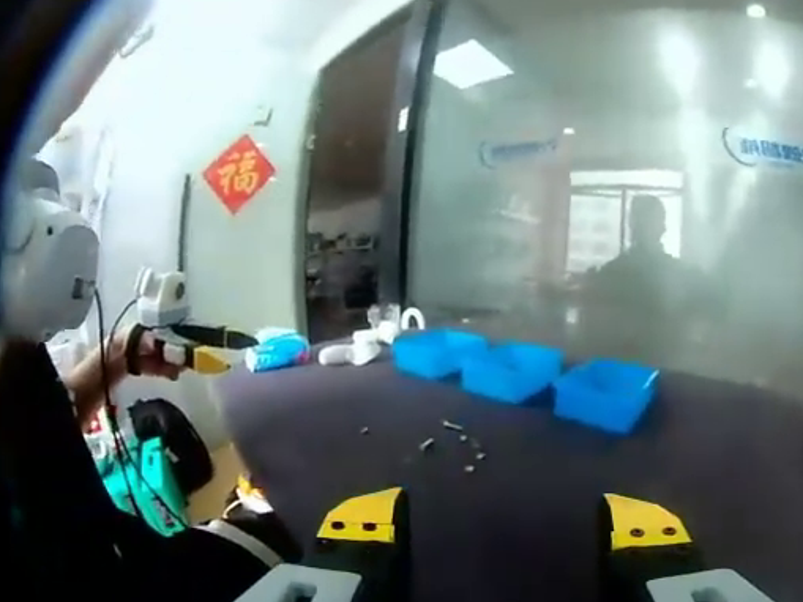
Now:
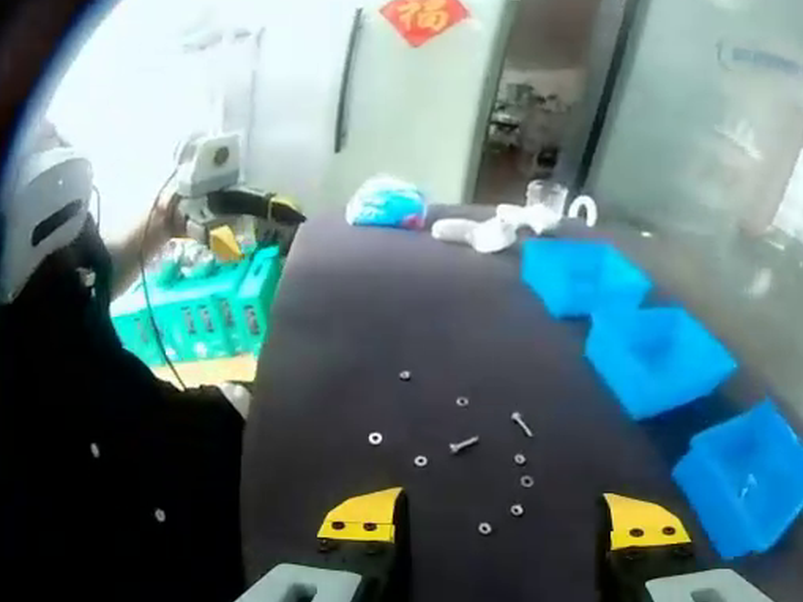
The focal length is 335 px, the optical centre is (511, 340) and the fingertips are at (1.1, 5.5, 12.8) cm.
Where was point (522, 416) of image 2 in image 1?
[449, 421]
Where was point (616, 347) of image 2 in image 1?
[485, 371]
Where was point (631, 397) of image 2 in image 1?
[508, 393]
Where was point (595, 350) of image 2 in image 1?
[470, 382]
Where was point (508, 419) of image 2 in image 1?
[442, 427]
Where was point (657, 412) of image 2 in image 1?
[527, 394]
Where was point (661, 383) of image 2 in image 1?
[527, 376]
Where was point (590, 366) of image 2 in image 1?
[470, 393]
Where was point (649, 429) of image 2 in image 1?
[527, 405]
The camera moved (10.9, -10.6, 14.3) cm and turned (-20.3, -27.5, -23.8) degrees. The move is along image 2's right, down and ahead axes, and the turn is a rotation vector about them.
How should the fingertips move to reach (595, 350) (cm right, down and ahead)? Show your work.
Match in image 1: (470, 382)
Lens distortion: small
Corrected for the turn = (470, 382) rotated by (20.3, 27.5, 23.8) degrees = (646, 276)
Parallax in y = 276 − 350 = -74 px
Pixels from centre = 276 − 340 = -64 px
Depth = (focal length × move down − pixels from centre × move ahead) / parallax = (335 × (-10.6) − (-64) × 14.3) / (-74) = (-3551 − (-915.2)) / (-74) = -2635.8 / (-74) = 35.6 cm
Right of the camera ≈ 9.2 cm
Down from the camera ≈ 1.1 cm
Offset = (right, down, depth) − fingertips = (9.2, 1.1, 35.6) − (1.1, 5.5, 12.8) = (8.1, -4.4, 22.8) cm
Between the fingers? no
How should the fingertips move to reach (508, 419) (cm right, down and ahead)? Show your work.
Match in image 1: (442, 427)
Lens distortion: small
Corrected for the turn = (442, 427) rotated by (20.3, 27.5, 23.8) degrees = (599, 307)
Parallax in y = 307 − 419 = -112 px
Pixels from centre = 307 − 340 = -33 px
Depth = (focal length × move down − pixels from centre × move ahead) / parallax = (335 × (-10.6) − (-33) × 14.3) / (-112) = (-3551 − (-471.9)) / (-112) = -3079.1 / (-112) = 27.5 cm
Right of the camera ≈ -0.2 cm
Down from the camera ≈ 6.7 cm
Offset = (right, down, depth) − fingertips = (-0.2, 6.7, 27.5) − (1.1, 5.5, 12.8) = (-1.3, 1.2, 14.7) cm
Between the fingers? no
